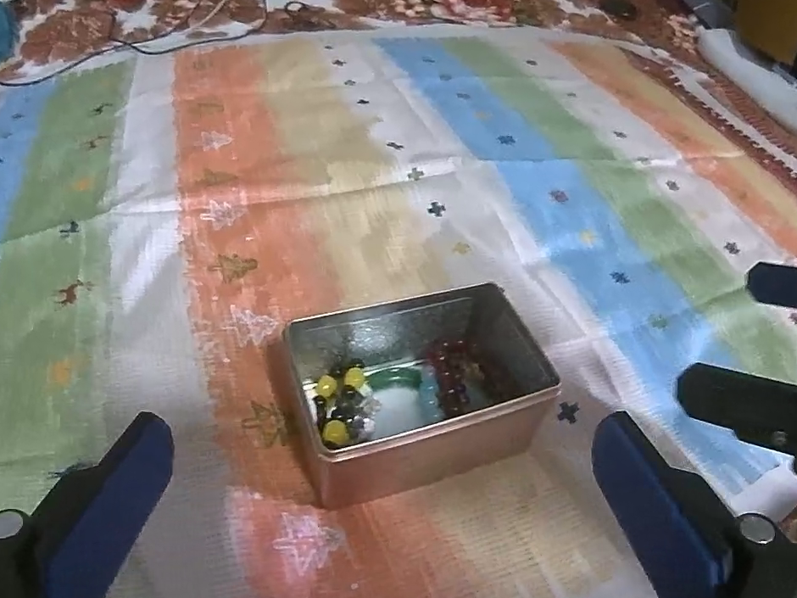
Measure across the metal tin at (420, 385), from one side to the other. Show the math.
Real size ≈ 11.0 cm
Opposite edges: (396, 301), (446, 476)
Size in the image = √((446 − 396)² + (476 − 301)²) = 182 px
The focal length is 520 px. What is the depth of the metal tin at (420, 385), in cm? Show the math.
Depth = focal length × real size / size in the image = 520 × 11.0 / 182 = 31.4 cm
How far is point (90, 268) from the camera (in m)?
0.39
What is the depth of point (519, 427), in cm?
28.4
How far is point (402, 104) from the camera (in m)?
0.63
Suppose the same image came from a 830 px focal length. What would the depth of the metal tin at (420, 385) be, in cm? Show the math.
Depth = focal length × real size / size in the image = 830 × 11.0 / 182 = 50.2 cm
